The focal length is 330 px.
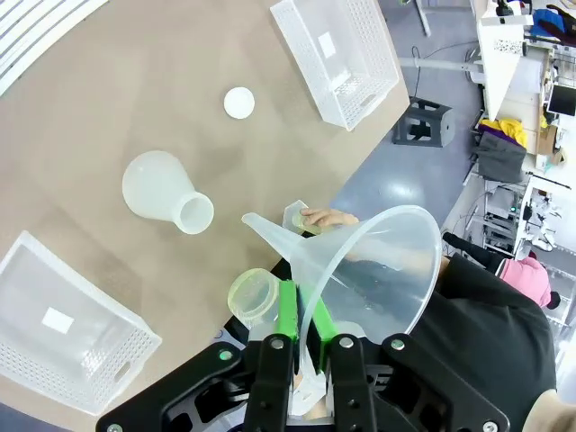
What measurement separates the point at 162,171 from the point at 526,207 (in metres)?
3.928

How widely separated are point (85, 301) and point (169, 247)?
0.571 feet

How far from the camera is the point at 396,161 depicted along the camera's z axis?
7.705ft

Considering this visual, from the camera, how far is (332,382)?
0.086 meters

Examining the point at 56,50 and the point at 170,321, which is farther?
the point at 170,321

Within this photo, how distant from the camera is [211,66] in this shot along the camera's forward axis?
47.4 centimetres

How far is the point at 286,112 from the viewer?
0.597 meters

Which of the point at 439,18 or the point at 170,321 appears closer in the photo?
the point at 170,321

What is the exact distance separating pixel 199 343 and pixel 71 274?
33.0 cm

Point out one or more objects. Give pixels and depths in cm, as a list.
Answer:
- funnel (374, 270): 19.1 cm

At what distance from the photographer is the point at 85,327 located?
0.460 meters

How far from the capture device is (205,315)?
0.629m

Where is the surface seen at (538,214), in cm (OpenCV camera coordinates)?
(363.2, -10.3, 381.0)

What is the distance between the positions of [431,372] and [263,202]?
0.560m

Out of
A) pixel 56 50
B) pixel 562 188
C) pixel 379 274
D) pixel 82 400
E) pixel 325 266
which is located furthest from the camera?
pixel 562 188

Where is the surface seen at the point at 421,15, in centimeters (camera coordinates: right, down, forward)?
(98.2, -154.5, 196.8)

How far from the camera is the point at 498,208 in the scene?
4271 mm

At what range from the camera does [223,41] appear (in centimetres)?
47.1
